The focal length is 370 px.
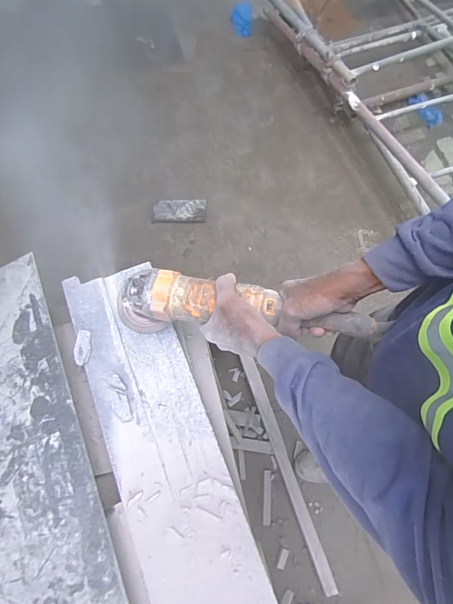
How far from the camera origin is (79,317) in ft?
1.991

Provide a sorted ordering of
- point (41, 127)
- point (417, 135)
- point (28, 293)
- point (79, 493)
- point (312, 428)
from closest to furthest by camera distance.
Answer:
point (312, 428) < point (79, 493) < point (28, 293) < point (41, 127) < point (417, 135)

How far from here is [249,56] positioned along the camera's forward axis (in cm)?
199.6

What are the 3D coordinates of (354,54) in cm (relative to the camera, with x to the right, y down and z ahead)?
(60.5, -117.2, 173.9)

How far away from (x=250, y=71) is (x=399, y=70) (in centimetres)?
76.9

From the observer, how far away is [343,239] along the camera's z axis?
5.027 ft

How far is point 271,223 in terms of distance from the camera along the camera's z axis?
5.119 ft

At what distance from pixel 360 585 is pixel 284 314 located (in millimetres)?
1108

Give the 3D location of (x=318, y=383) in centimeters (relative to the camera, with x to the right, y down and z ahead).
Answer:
(9.6, 8.5, 38.2)

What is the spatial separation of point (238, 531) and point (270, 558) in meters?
0.838

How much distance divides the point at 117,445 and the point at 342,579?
999mm

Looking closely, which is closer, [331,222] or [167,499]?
[167,499]

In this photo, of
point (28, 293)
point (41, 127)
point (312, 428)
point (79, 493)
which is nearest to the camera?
point (312, 428)

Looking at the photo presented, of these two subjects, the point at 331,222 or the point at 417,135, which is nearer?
the point at 331,222

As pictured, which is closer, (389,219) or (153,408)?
(153,408)

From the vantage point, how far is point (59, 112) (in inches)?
68.90

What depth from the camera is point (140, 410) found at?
1.822 ft

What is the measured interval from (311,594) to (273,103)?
1928 mm

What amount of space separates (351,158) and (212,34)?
1.067 metres

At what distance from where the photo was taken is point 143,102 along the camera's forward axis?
1.836 m

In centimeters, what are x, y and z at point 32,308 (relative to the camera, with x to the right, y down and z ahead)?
(-31.3, 1.0, 59.3)

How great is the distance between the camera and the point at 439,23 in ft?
5.923

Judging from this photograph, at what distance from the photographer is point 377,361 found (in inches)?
17.14
